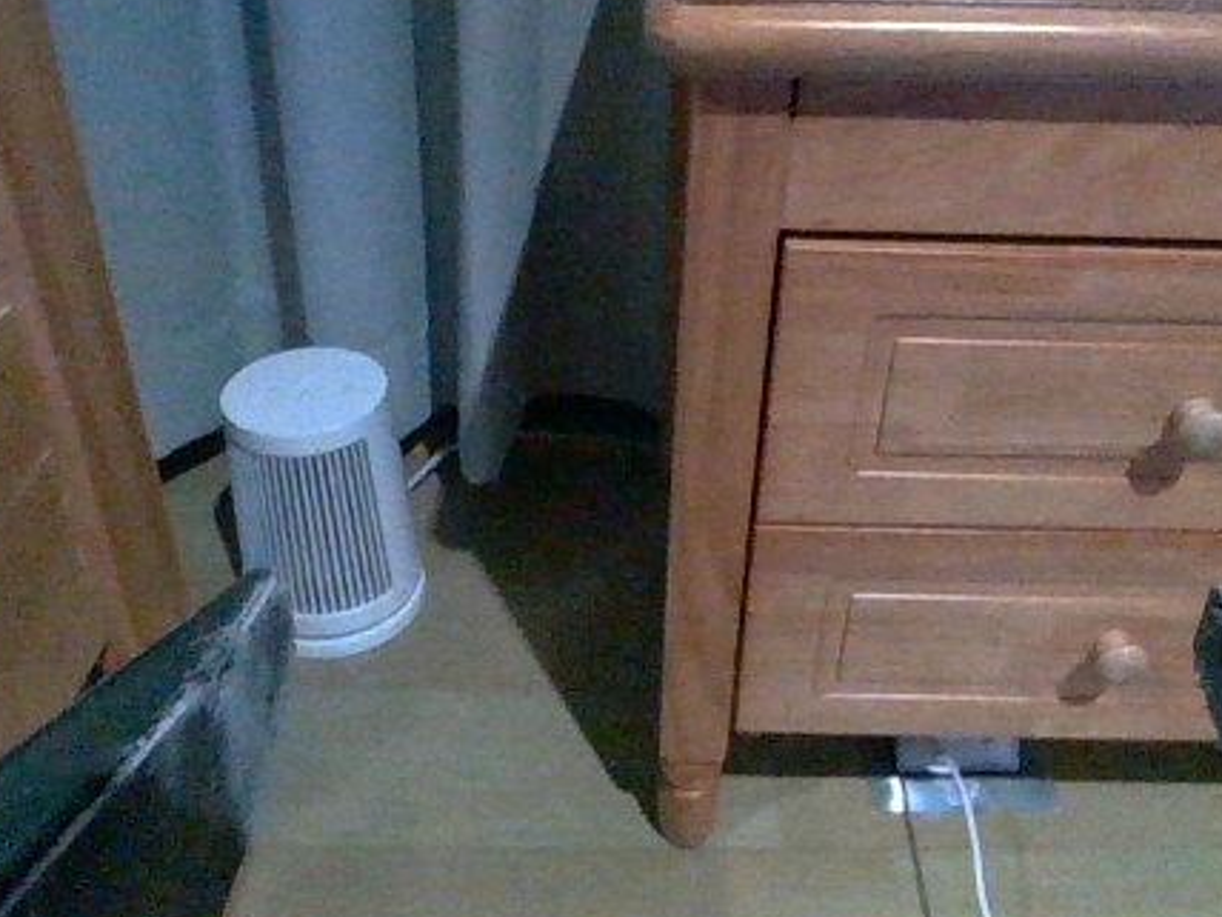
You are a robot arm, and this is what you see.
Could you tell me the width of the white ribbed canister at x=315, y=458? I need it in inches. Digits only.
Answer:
4.5
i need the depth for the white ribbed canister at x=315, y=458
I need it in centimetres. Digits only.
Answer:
73.7
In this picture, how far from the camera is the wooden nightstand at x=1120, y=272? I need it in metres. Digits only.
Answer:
0.447
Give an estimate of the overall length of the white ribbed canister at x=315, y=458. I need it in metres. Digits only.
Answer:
0.218
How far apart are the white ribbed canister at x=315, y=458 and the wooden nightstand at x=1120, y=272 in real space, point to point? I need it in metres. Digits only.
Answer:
0.502
